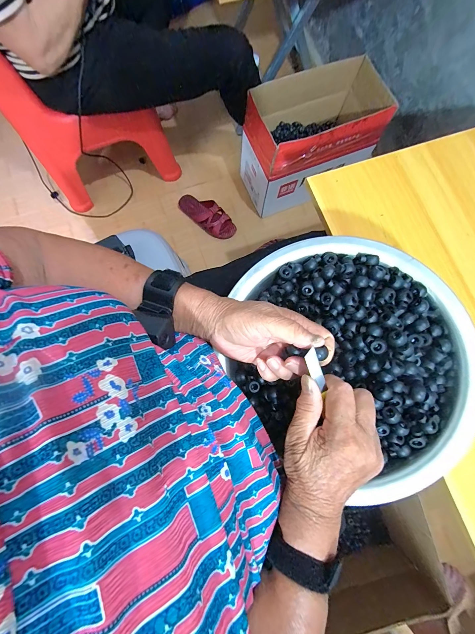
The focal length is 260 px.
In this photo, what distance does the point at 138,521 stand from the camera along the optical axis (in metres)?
0.136

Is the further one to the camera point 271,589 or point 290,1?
point 290,1

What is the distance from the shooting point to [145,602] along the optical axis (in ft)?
0.404

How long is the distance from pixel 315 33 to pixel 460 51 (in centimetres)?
74.5

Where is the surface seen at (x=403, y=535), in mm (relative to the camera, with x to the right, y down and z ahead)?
(405, 533, 634)

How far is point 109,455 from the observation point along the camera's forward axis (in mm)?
143

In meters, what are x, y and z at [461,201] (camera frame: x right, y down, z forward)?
(0.370, -0.191, 0.430)

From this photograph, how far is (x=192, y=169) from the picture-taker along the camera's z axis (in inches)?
40.05

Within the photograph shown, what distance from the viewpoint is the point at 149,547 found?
13.3 centimetres

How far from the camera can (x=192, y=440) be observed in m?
0.186

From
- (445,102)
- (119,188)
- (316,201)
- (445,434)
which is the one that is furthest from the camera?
(119,188)

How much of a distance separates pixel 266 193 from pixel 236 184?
21.8 cm

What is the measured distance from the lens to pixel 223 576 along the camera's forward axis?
15.6cm

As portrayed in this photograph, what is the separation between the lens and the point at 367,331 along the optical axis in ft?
0.957

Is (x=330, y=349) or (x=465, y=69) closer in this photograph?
(x=330, y=349)

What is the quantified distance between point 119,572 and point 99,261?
24.8 centimetres

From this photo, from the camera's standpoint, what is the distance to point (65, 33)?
0.517 meters

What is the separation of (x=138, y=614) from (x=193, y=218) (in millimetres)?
970

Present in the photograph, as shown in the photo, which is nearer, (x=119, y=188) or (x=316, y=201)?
(x=316, y=201)

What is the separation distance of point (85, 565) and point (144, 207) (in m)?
1.048

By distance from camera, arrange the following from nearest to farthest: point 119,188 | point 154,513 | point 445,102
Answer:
point 154,513, point 445,102, point 119,188

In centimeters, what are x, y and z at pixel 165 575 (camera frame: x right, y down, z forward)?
(-3.6, 13.0, 13.1)

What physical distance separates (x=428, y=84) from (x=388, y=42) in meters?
0.220
